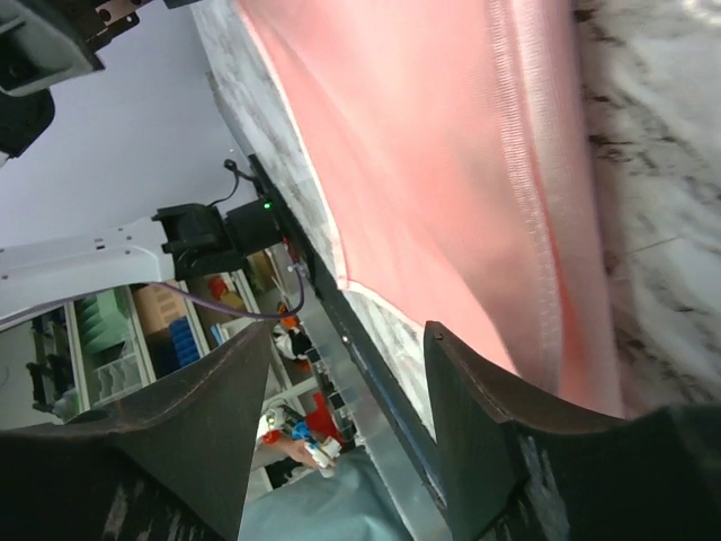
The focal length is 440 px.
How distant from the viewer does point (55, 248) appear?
452 millimetres

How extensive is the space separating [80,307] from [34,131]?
8.590ft

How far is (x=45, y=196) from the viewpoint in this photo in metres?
0.70

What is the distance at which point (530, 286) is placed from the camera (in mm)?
131

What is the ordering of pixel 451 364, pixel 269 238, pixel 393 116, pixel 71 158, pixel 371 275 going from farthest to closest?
pixel 71 158 → pixel 269 238 → pixel 371 275 → pixel 393 116 → pixel 451 364

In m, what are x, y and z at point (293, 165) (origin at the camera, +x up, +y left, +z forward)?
(0.095, 0.062, 0.390)

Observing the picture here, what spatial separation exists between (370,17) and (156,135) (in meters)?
0.68

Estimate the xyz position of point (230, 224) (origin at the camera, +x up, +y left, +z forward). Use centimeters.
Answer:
(5.9, 16.3, 54.2)

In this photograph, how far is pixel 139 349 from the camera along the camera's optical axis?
238.7 centimetres

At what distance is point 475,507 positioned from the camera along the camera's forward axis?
0.08 m

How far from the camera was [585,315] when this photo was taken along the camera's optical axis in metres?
0.12

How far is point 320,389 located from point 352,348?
59.5cm

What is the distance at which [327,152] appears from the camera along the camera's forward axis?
26.7 cm

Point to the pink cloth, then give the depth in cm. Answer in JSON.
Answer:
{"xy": [451, 147], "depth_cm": 13.7}

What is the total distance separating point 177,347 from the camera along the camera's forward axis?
248.4cm

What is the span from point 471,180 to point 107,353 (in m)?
2.86

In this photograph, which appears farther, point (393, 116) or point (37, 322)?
point (37, 322)

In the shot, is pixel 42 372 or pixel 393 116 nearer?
pixel 393 116
